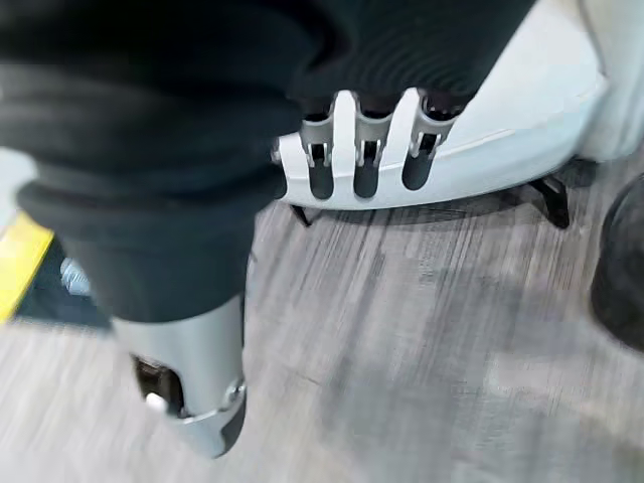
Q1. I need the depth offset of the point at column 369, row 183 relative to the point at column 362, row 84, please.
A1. Along the optical axis, the point at column 369, row 183 is offset behind the point at column 362, row 84 by 113 mm.

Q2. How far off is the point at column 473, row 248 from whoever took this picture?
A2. The camera sees the point at column 473, row 248 at a depth of 622 mm.

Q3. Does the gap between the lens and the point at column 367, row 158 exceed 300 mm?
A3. No

